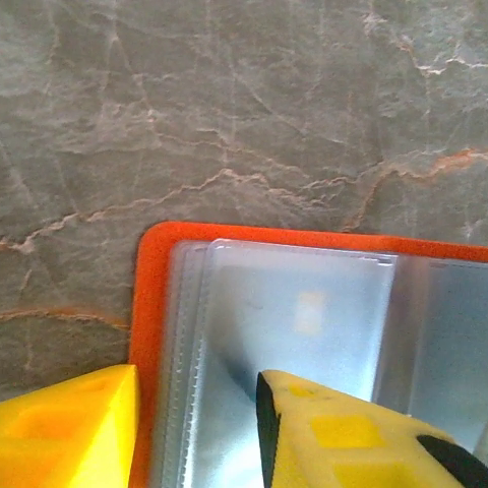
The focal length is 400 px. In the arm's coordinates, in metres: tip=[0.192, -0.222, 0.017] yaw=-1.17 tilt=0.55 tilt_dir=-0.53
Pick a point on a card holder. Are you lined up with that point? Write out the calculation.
Card holder: pixel (296, 325)
Spot straight below the gripper: (192, 391)
Gap right in the picture ≈ 0.028 m
Gap up in the picture ≈ 0.013 m
Picture right, in the arm's axes = (cos(yaw), sin(yaw)) = (cos(-1.17), sin(-1.17)) = (0.390, -0.921)
Picture up, in the arm's axes = (-sin(yaw), cos(yaw)) = (0.921, 0.390)
Move = gap right · picture right + gap up · picture up = 0.028 · (0.390, -0.921) + 0.013 · (0.921, 0.390) = (0.023, -0.021) m
Target = tip + move = (0.192, -0.222) + (0.023, -0.021) = (0.215, -0.243) m
Distance to move = √(0.023² + (-0.021)²) = 0.031 m
Lined up (within 0.02 m)? 0.031 ≥ 0.02, so no
